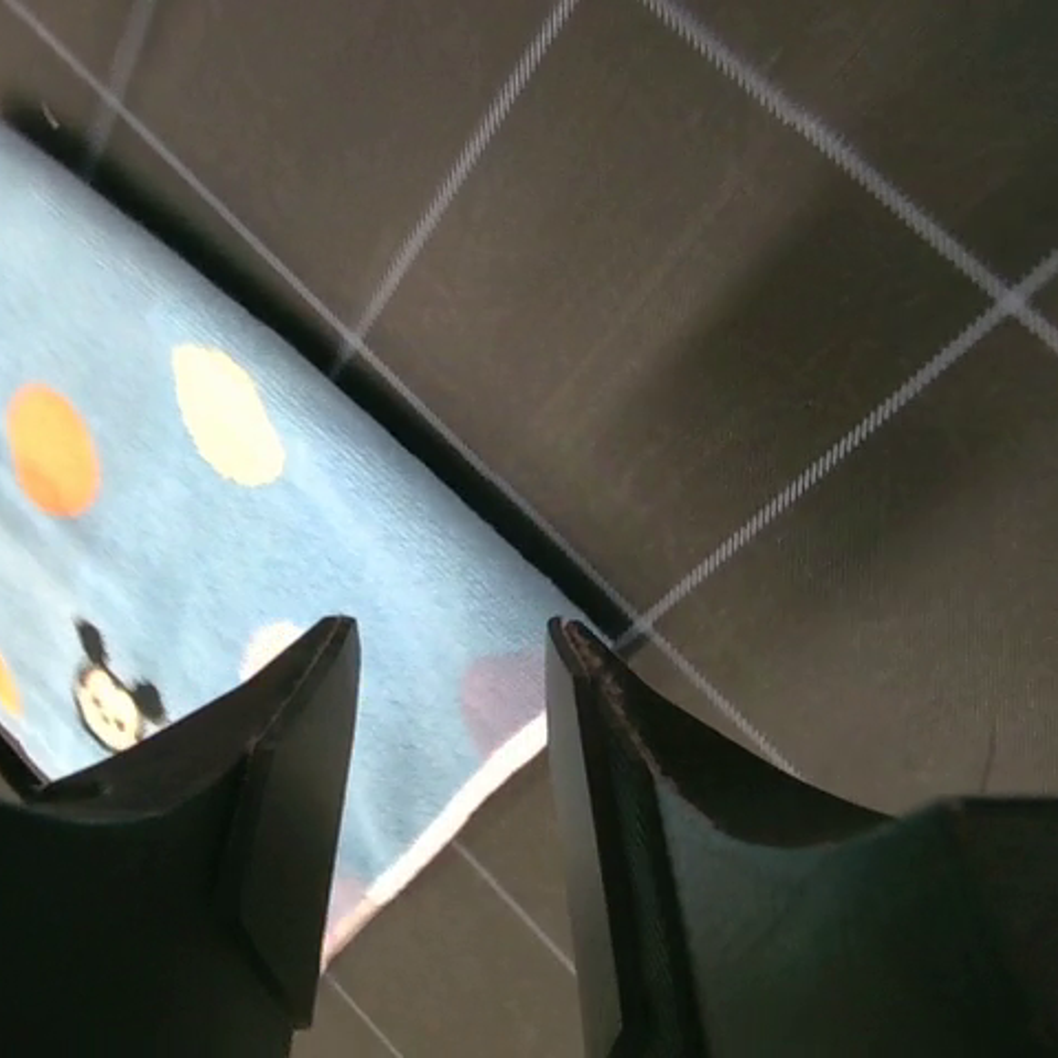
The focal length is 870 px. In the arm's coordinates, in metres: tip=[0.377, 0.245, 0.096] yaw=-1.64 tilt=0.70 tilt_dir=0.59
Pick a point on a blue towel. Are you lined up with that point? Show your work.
Blue towel: pixel (144, 497)
Where the gripper would land if lowered vertically: (602, 504)
Error right in the image ≈ -0.156 m
Error up in the image ≈ -0.020 m
Image right, in the arm's axes = (cos(yaw), sin(yaw)) = (cos(-1.64), sin(-1.64)) = (-0.069, -0.998)
Image up, in the arm's axes = (-sin(yaw), cos(yaw)) = (0.998, -0.069)
Move = error right · image right + error up · image up = -0.156 · (-0.069, -0.998) + (-0.020) · (0.998, -0.069) = (-0.009, 0.157) m
Target = tip + move = (0.377, 0.245) + (-0.009, 0.157) = (0.368, 0.402) m
Distance to move = √((-0.009)² + 0.157²) = 0.157 m
Lined up (within 0.02 m)? 0.157 ≥ 0.02, so no
